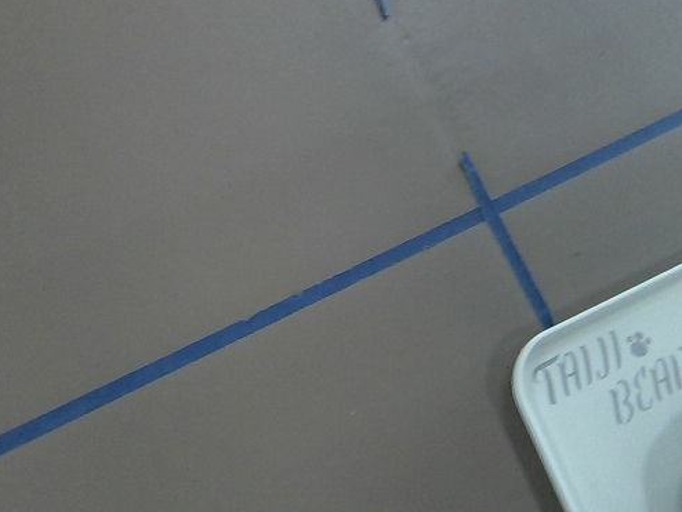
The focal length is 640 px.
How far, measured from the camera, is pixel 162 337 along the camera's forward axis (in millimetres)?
359

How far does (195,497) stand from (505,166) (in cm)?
27.9

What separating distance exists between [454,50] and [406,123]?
0.220 ft

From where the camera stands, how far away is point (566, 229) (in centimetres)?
42.4

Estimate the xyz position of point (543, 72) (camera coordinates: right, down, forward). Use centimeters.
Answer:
(14.1, -12.8, 44.8)

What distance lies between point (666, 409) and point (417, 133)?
0.778ft

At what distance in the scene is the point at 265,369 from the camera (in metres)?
0.37

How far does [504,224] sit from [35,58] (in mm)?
304

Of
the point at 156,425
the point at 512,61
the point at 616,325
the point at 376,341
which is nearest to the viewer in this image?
the point at 156,425

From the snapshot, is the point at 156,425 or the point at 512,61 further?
the point at 512,61

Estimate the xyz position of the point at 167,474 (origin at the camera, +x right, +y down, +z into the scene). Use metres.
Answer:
(-0.093, 0.117, 0.343)

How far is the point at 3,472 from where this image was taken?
1.079 feet

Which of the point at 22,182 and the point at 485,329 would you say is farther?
the point at 485,329

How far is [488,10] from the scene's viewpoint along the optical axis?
0.45 m

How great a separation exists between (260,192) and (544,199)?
0.615 feet

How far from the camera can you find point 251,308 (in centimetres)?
37.2

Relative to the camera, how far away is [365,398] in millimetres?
372

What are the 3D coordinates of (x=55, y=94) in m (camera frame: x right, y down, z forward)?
(-0.167, -0.095, 0.379)

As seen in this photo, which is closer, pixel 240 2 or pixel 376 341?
pixel 376 341

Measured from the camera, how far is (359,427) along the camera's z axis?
36.8 cm

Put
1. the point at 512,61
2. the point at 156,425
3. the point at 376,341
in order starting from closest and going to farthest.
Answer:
the point at 156,425 < the point at 376,341 < the point at 512,61

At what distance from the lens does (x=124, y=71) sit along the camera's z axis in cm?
39.0

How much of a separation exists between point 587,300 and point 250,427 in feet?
0.75
